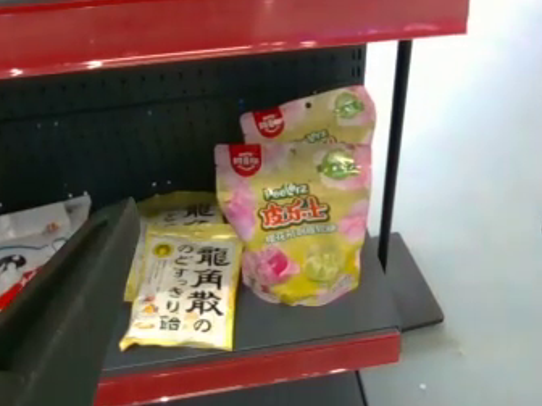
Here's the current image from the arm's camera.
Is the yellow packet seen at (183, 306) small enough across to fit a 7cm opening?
nope
